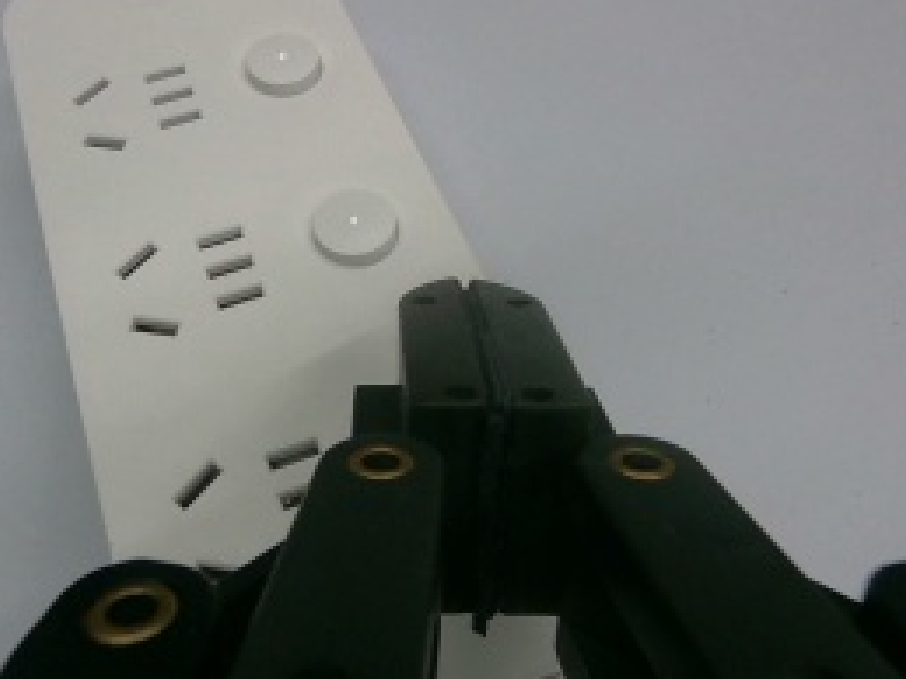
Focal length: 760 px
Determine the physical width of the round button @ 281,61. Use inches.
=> 0.6 in
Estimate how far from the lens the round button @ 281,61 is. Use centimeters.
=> 14.7 cm
